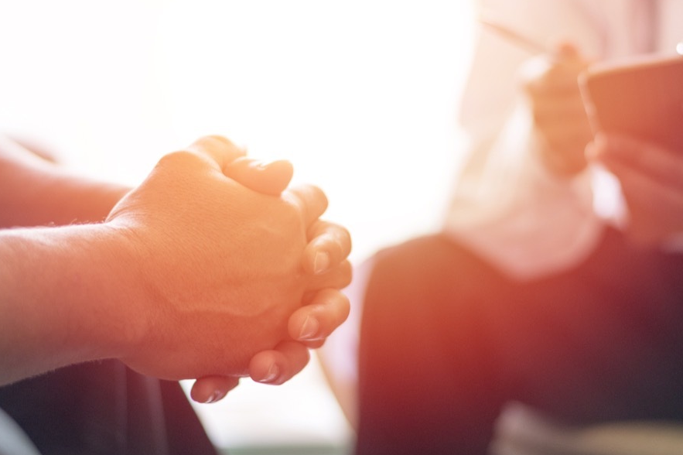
Operator: Grasp planning: width of the pen?
Robot: Around 9 mm
